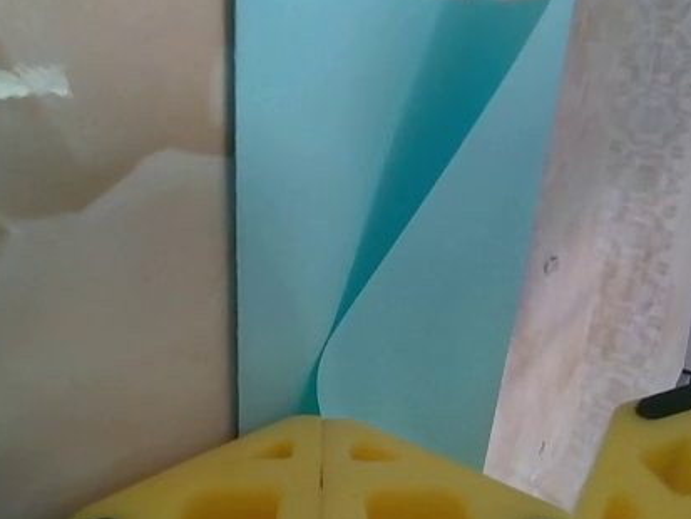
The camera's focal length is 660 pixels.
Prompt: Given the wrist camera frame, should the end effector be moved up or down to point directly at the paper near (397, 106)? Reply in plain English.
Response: Pointing the TCP at the paper near (397, 106) means moving it in the image up.

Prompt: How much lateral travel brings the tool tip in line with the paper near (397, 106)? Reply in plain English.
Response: The left/right displacement of the paper near (397, 106) relative to the tool tip is 1.1 cm to the right.

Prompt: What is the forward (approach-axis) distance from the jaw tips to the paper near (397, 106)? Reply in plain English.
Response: Ignoring sideways offset, the paper near (397, 106) is ahead of the fingertips along the gripper's pointing direction by 3.0 cm.

